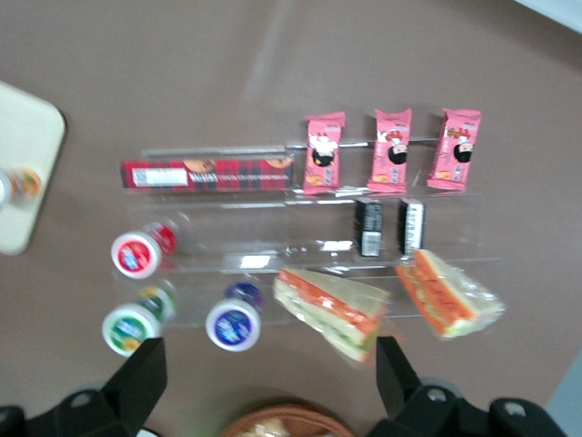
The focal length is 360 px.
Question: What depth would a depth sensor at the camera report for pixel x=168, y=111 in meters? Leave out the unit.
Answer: 0.59

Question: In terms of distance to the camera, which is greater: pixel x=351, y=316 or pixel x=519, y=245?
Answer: pixel x=519, y=245

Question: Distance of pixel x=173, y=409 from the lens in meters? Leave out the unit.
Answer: 0.67

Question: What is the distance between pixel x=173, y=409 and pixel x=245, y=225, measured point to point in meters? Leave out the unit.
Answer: 0.38

